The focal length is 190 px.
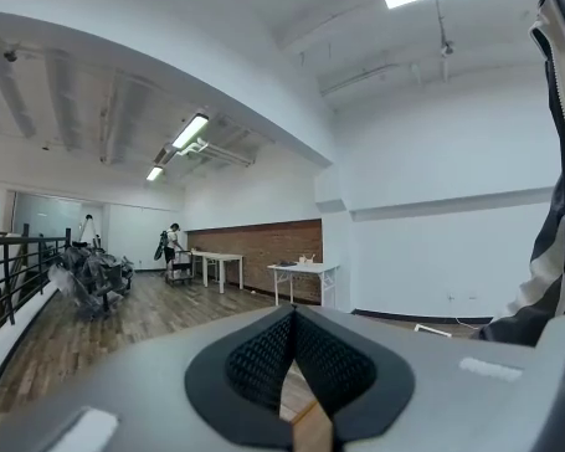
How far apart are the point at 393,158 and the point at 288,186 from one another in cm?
178.0

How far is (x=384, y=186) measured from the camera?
213.8 centimetres

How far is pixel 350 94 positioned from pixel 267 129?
162.6cm

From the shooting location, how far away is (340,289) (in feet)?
7.895

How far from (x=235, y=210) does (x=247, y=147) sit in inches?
57.52

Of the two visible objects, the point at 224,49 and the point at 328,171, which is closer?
the point at 224,49

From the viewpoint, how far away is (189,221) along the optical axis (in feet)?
19.211

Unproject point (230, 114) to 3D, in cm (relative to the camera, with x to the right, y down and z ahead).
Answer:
(-45.0, -93.5, 140.6)

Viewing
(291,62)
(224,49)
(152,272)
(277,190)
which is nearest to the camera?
(224,49)

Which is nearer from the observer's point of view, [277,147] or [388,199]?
[388,199]

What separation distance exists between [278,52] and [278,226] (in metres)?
2.701

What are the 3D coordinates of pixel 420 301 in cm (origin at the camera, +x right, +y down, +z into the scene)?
(168.6, 95.5, 190.4)

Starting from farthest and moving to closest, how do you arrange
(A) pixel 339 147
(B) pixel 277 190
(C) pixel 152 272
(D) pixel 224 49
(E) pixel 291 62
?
(C) pixel 152 272 → (B) pixel 277 190 → (A) pixel 339 147 → (E) pixel 291 62 → (D) pixel 224 49

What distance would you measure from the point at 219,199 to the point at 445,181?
4.649m

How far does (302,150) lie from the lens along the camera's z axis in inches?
81.19

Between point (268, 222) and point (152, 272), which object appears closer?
point (268, 222)

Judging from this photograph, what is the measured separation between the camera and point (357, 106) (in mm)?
2354

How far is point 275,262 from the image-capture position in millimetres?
3511

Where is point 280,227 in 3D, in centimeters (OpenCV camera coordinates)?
(-4.6, 3.4, 345.4)

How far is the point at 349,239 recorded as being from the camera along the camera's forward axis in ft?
7.960

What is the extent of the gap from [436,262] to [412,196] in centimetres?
84.8

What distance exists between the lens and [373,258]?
2.328 metres

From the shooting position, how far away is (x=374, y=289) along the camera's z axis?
228.9 centimetres
